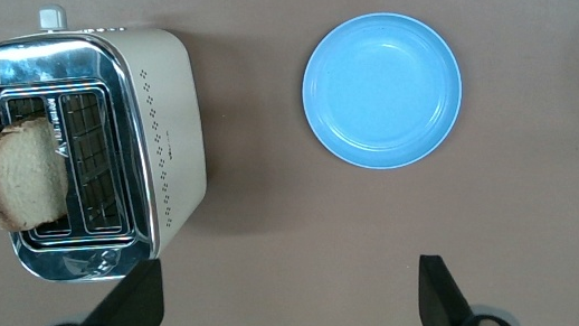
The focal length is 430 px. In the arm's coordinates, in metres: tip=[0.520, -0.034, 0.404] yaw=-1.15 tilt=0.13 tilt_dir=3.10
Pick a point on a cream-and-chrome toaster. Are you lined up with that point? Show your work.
Cream-and-chrome toaster: pixel (172, 130)
Where the gripper would land: (331, 85)
Offset right in the image ≈ -0.171 m
Offset up in the image ≈ -0.031 m
Image right, in the arm's axes = (cos(yaw), sin(yaw)) = (cos(-1.15), sin(-1.15)) = (0.408, -0.913)
Image up, in the arm's axes = (-sin(yaw), cos(yaw)) = (0.913, 0.408)
Move = offset right · image right + offset up · image up = -0.171 · (0.408, -0.913) + (-0.031) · (0.913, 0.408) = (-0.098, 0.143) m
Target = tip + move = (0.520, -0.034) + (-0.098, 0.143) = (0.422, 0.109) m
Distance to move = √((-0.098)² + 0.143²) = 0.173 m
Lined up (within 0.02 m)? 0.173 ≥ 0.02, so no
